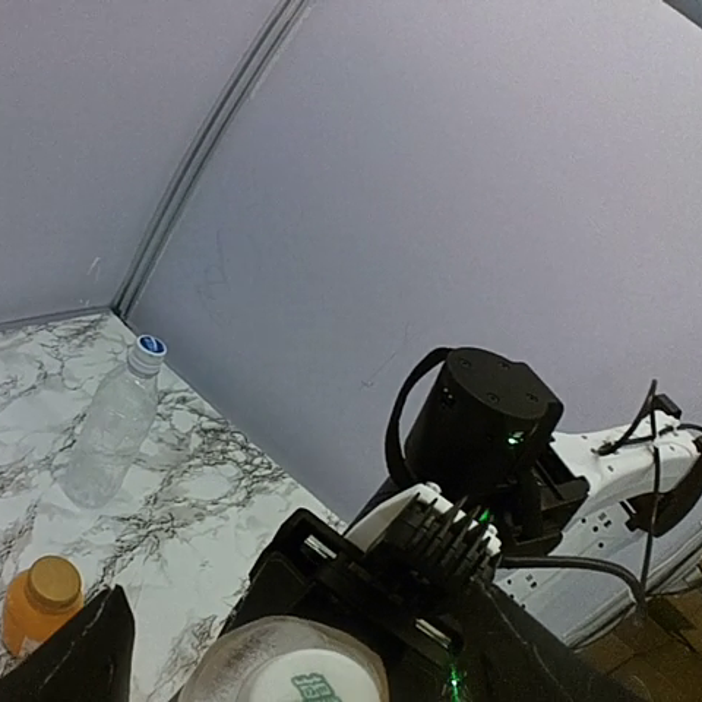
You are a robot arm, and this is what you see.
(1) Which statement about distance from the camera is false: the orange bottle at (46, 593) is nearer or the white cap at (146, 357) is nearer?
Solution: The white cap is nearer.
(2) In a Cartesian frame with y pointing up over the image, would subtracting the y of the orange bottle at (46, 593) from the y of the tall bottle at (120, 416) give a negative or positive number?
Solution: Positive.
(3) Leaving out the nearer of the white cap at (146, 357) and the orange bottle at (46, 593) to the camera, is the white cap at (146, 357) the one left?
Solution: Yes.
(4) Is the claim 'the tall bottle at (120, 416) is not on the left side of the photo' correct?
Solution: No.
(5) To reach the tall bottle at (120, 416) from the image centre, should the gripper move towards or away from the image's right edge?
Solution: Away from.
